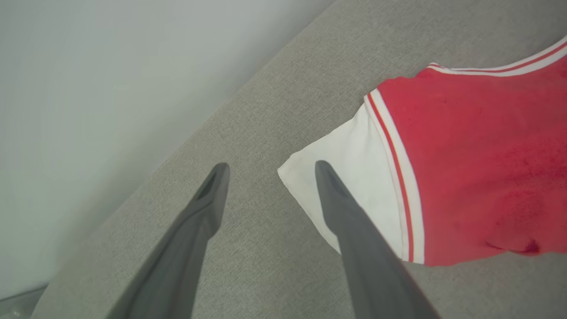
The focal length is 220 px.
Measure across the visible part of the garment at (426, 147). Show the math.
Actual size ≈ 18.6 cm
Opposite edges: (419, 73), (439, 265)
Size in pixels = √((439 − 419)² + (265 − 73)²) = 193 px
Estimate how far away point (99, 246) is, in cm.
28.6
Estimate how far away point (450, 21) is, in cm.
25.1
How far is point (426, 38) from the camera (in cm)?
25.1
